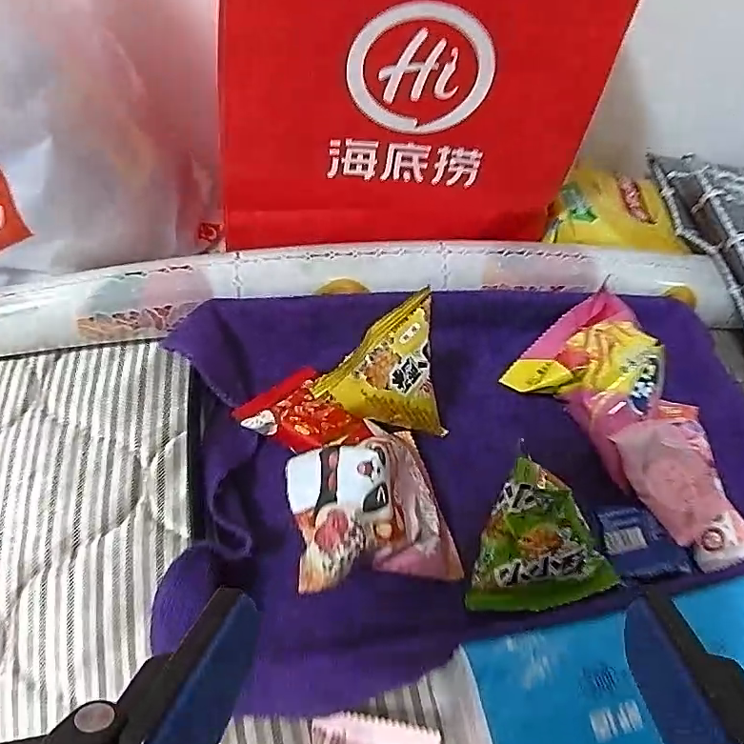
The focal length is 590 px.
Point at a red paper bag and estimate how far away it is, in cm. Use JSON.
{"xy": [422, 38], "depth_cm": 26.4}
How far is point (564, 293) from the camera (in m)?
0.372
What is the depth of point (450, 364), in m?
0.352
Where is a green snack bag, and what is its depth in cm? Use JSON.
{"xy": [538, 558], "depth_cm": 25.3}
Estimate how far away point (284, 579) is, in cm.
25.9
